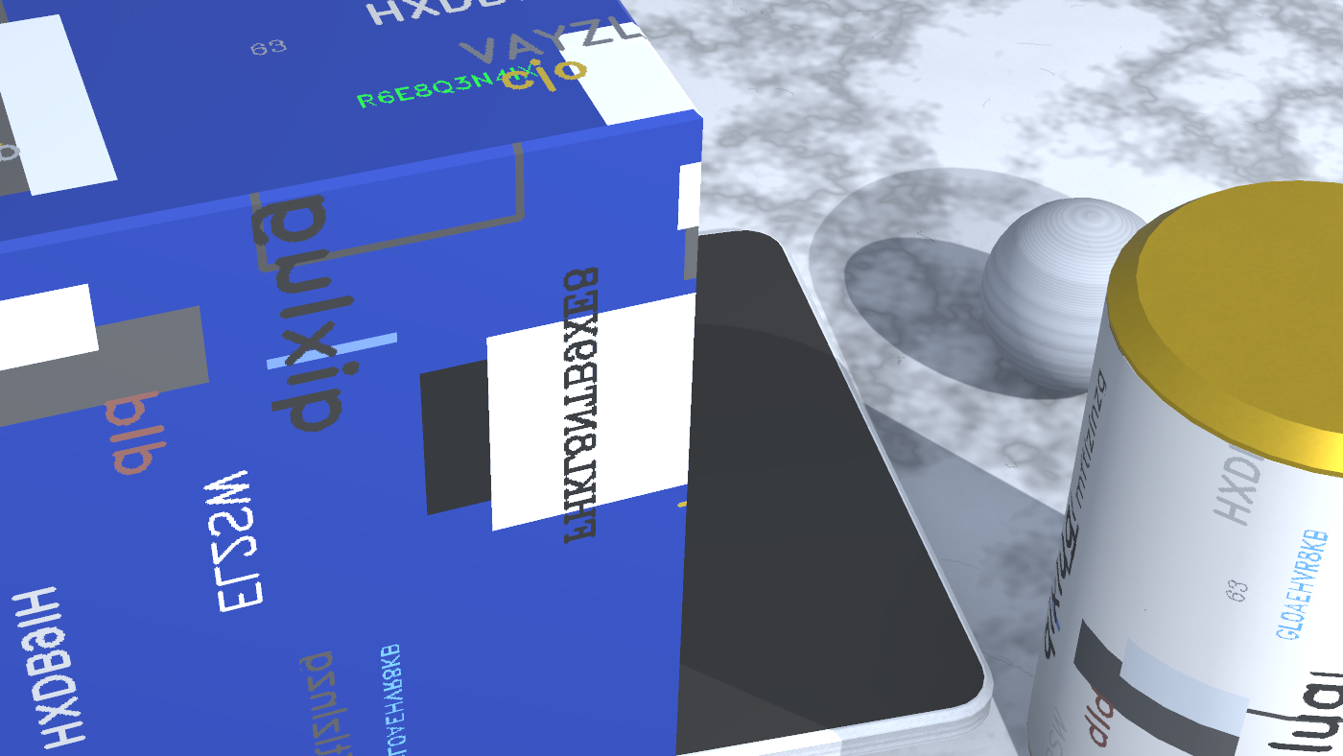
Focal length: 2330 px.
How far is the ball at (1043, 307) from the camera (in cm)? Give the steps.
True size ≈ 4.0 cm
Endpoints: (1020, 373), (1082, 197)
Apparent size = √((1082 − 1020)² + (373 − 197)²) = 187 px
Distance = focal length × true size ÷ apparent size = 2330 × 4.0 ÷ 187 = 49.8 cm
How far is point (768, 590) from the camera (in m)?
0.46
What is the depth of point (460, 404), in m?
0.24
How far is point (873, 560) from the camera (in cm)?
46.4
